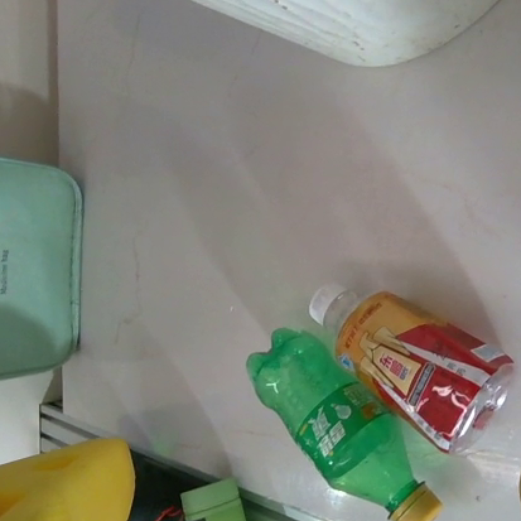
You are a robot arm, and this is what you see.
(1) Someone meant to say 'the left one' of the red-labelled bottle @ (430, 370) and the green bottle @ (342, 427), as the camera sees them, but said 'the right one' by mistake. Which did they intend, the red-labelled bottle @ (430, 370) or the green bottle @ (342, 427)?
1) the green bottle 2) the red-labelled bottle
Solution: 1) the green bottle
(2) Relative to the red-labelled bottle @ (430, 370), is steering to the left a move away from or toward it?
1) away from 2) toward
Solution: 1) away from
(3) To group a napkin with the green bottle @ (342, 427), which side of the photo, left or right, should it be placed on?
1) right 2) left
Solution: 1) right
